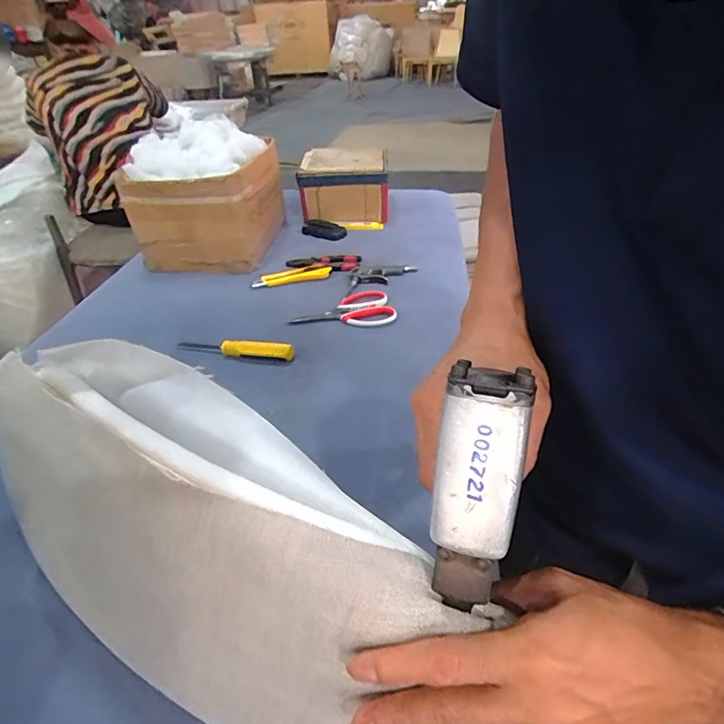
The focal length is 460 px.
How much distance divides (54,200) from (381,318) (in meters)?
1.96

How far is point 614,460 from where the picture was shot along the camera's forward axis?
0.29 meters

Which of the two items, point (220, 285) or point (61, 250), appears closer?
point (220, 285)

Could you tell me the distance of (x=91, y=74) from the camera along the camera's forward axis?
56.71 inches

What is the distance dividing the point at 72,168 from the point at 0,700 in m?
1.85

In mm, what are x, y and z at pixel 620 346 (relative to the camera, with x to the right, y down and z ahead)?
(142, -9, 252)

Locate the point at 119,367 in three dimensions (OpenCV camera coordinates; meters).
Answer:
(-0.195, 0.004, 0.367)

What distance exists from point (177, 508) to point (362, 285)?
68.0 centimetres

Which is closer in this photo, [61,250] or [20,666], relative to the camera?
[20,666]

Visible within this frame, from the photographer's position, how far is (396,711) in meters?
0.24

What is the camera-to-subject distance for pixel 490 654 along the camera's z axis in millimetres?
221

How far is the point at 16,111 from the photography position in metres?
1.92

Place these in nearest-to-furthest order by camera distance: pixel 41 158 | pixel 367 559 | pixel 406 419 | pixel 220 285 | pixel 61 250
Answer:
pixel 367 559
pixel 406 419
pixel 220 285
pixel 61 250
pixel 41 158

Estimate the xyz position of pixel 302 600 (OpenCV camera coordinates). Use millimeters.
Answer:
(-31, 127, 243)

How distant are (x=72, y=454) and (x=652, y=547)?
0.40 meters

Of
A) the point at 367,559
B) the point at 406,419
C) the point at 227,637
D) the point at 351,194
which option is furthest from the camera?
the point at 351,194

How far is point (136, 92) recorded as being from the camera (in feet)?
5.48

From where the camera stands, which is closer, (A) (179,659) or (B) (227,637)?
(B) (227,637)

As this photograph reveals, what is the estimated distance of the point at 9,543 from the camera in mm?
494

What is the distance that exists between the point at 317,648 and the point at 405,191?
1.22 m

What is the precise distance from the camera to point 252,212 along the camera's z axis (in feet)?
3.04

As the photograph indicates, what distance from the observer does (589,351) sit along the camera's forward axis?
268mm

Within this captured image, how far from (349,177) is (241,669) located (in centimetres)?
99.8
